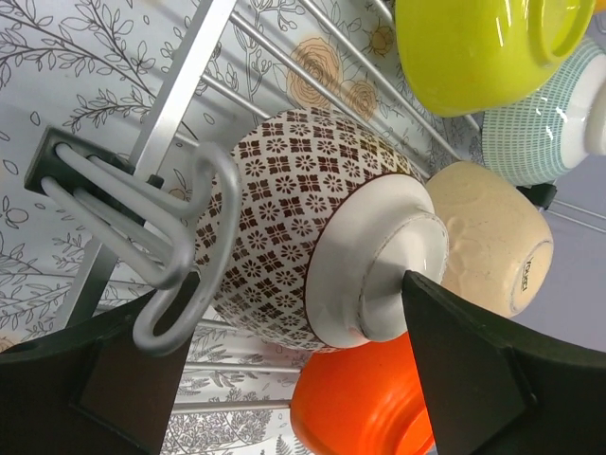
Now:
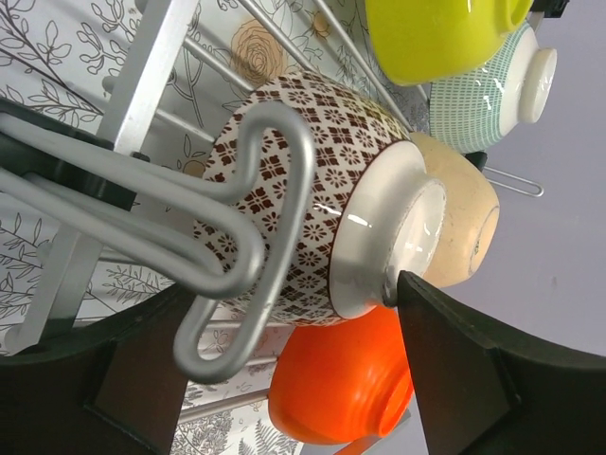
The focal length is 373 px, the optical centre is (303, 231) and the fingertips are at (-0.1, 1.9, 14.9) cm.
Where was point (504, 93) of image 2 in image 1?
[566, 123]
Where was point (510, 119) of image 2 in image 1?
[577, 151]
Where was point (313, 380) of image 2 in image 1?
[332, 396]
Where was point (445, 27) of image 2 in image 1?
[478, 60]
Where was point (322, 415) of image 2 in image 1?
[338, 434]
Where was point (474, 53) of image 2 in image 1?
[513, 86]
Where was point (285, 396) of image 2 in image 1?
[305, 410]
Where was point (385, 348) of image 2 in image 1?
[410, 375]
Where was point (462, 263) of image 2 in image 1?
[501, 297]
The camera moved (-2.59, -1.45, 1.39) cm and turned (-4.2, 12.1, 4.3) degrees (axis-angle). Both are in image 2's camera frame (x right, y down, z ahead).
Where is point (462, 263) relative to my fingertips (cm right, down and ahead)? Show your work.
Match in image 1: (501, 297)
Lens distortion: small
Without the rotation = (501, 297) rotated by (4.2, -12.1, -4.3) degrees = (411, 254)
Disparity in x = 411 - 462 = -51 px
Pixels from centre = 411 - 303 = 108 px
Depth = (focal length * move right - pixels from centre * move ahead) / disparity = (373 * (-2.59) - 108 * 1.39) / (-51) = (-966.07 - 150.12) / (-51) = -1116.19 / (-51) = 21.9 cm
Right of the camera = (x - centre x) * depth / focal length = (462 - 303) * 21.9 / 373 = 9.3 cm
Down from the camera = (y - centre y) * depth / focal length = (263 - 231) * 21.9 / 373 = 1.9 cm
Offset = (right, down, depth) - fingertips = (9.3, 1.9, 21.9) - (-0.1, 1.9, 14.9) = (9.4, 0.0, 7.0) cm
Is that point where the fingertips would close? no
